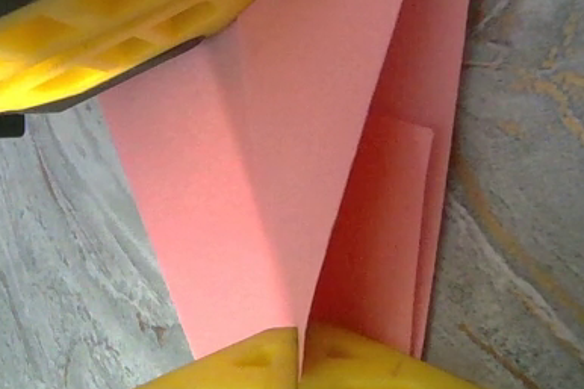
**3 cm forward along the gripper axis — would that still leave it short of the paper at [306, 114]? (yes/no)**
No.

**Hey, is the hand aimed at the paper at [306, 114] to within about 2 cm? (yes/no)**
No.

